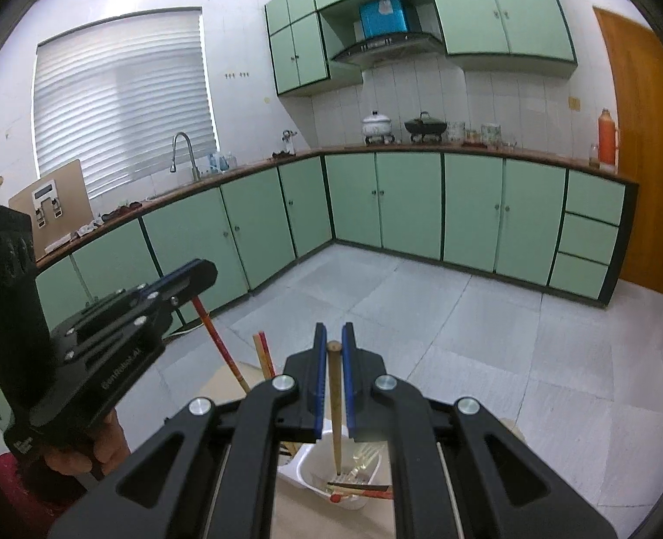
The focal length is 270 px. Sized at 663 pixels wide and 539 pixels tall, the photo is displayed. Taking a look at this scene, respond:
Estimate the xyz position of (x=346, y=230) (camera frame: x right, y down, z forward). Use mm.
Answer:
(123, -309, 2105)

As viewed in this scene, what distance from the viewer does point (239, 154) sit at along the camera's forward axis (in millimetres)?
1938

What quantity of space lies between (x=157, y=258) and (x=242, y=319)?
0.608 meters

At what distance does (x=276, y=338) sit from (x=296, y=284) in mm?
512

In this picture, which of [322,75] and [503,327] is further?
[322,75]

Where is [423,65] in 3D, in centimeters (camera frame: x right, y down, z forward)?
(68.8, -153.3, 148.9)

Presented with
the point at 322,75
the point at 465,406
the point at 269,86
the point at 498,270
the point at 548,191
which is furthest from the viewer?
the point at 269,86

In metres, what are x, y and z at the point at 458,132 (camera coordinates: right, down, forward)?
(0.738, -0.798, 1.277)

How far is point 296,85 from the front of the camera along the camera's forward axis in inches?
71.81

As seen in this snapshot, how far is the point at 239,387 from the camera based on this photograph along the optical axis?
454mm

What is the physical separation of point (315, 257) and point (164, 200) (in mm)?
1218

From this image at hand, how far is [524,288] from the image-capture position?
1305mm

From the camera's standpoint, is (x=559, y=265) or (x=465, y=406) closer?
(x=465, y=406)

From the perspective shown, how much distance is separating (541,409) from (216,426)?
113.3 centimetres

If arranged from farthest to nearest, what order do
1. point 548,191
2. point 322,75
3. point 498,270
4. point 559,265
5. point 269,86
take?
1. point 269,86
2. point 322,75
3. point 498,270
4. point 559,265
5. point 548,191

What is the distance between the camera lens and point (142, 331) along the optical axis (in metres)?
0.093

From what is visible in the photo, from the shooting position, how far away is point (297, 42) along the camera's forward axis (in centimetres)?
157.5

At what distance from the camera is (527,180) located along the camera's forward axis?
3.429 feet

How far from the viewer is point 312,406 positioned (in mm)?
73

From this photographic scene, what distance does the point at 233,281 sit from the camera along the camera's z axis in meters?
1.567

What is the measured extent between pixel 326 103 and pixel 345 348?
2.668m

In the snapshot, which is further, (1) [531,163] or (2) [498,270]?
(2) [498,270]

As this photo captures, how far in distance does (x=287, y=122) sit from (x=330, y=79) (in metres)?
0.680
